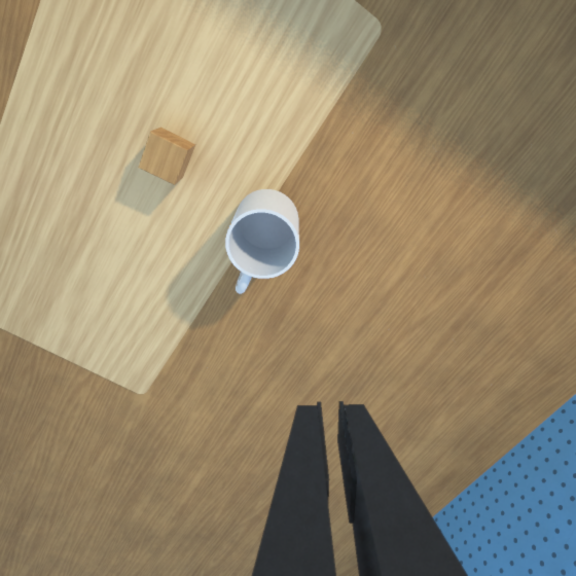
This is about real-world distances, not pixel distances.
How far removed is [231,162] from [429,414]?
428 millimetres

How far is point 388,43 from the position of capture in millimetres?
387

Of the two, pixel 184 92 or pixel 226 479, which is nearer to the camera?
pixel 184 92

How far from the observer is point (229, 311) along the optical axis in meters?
0.517

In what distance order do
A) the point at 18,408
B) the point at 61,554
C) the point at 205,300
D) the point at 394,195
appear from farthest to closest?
the point at 61,554, the point at 18,408, the point at 205,300, the point at 394,195

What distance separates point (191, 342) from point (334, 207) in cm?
24.9

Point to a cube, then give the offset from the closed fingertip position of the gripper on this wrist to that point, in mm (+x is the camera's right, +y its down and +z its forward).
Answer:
(166, 155), offset (-127, -163, 280)

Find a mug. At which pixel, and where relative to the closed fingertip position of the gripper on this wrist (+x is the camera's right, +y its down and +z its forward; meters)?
(263, 237), offset (-0.039, -0.094, 0.350)

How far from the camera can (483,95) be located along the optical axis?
0.405 meters

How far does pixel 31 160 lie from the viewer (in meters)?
0.438

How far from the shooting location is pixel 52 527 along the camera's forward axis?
28.05 inches

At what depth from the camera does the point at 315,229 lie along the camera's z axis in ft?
1.538

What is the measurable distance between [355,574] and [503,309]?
1.876ft

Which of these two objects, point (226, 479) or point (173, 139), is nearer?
point (173, 139)

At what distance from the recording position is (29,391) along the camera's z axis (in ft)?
1.901

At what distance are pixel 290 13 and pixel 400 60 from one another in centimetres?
11.0

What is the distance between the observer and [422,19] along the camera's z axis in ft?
1.241

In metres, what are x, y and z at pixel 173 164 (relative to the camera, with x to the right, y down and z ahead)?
(-0.110, -0.118, 0.401)

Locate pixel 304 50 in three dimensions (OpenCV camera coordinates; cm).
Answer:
(1.6, -22.0, 38.9)
